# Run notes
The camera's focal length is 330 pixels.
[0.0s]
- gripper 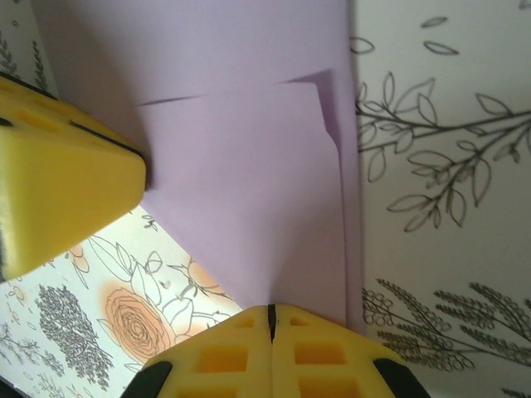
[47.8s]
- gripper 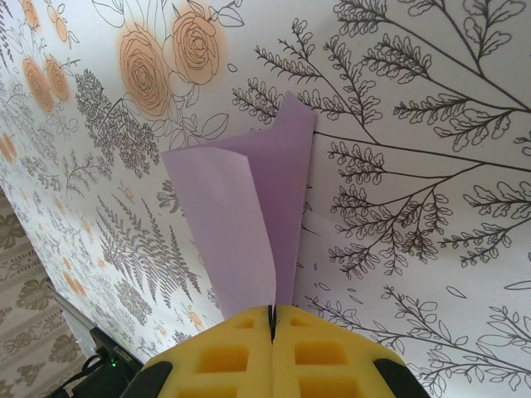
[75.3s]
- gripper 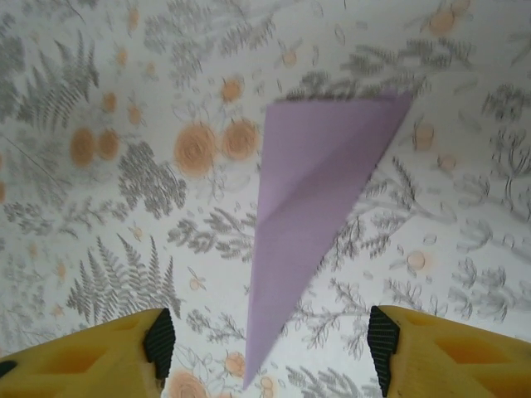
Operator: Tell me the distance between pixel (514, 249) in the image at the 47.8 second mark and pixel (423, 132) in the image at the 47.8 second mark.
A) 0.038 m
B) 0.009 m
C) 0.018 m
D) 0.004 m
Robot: A
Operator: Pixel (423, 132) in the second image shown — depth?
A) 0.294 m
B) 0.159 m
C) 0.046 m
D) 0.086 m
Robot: D
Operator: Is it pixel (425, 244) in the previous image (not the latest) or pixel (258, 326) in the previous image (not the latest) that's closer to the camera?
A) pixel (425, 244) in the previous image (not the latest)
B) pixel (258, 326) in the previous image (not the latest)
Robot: B
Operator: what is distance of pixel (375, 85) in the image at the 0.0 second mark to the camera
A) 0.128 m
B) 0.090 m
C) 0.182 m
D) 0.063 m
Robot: D
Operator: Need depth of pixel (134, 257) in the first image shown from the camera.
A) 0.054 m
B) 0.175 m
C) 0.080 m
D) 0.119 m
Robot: D
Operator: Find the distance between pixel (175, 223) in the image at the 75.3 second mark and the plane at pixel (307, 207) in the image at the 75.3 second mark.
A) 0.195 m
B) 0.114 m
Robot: B
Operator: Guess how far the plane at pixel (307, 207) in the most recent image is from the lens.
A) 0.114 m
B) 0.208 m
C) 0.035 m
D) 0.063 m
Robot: B
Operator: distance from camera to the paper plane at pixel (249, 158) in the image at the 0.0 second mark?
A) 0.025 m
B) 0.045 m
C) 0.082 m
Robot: C
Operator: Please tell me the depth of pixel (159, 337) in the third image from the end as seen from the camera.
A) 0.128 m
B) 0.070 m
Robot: A
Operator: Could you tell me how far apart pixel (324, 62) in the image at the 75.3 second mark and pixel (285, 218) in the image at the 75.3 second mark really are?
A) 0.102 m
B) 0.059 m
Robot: A
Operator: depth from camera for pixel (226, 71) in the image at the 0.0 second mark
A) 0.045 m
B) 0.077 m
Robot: B
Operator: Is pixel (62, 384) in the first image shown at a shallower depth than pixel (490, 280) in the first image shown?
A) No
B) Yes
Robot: A
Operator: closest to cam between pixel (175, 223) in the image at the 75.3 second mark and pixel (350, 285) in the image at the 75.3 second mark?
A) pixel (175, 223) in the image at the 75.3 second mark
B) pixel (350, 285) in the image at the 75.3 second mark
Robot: B
